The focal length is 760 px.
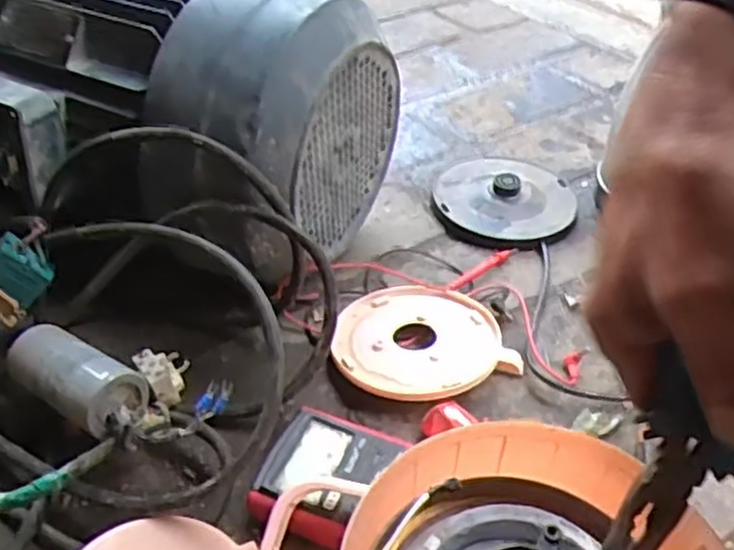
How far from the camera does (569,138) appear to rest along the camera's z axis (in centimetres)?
97.1

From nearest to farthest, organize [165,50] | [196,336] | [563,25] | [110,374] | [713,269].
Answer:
1. [713,269]
2. [110,374]
3. [165,50]
4. [196,336]
5. [563,25]

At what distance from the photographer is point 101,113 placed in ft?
2.004

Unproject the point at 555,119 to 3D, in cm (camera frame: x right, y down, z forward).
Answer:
(25.0, -20.6, 100.9)

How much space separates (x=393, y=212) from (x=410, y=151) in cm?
11.8

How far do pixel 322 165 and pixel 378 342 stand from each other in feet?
0.510

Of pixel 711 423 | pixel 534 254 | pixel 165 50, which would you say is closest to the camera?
pixel 711 423

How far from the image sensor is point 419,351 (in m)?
0.631

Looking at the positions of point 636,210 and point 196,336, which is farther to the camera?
point 196,336

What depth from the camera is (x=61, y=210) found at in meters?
0.649

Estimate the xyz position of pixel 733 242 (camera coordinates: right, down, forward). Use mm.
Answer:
(111, -10, 231)

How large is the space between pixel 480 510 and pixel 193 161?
1.152 feet

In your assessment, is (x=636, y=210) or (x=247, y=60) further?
(x=247, y=60)

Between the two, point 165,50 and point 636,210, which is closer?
point 636,210

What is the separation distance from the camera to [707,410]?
10.54 inches

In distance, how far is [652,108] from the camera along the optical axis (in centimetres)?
25.1

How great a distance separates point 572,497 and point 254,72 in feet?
1.235

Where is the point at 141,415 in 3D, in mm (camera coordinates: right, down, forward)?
(-156, 97, 526)

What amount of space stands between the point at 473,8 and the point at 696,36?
3.830ft

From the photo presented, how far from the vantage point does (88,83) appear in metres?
0.612

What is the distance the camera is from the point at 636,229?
25.1 centimetres

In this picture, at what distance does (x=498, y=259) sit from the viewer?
756 mm

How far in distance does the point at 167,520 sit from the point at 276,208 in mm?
231
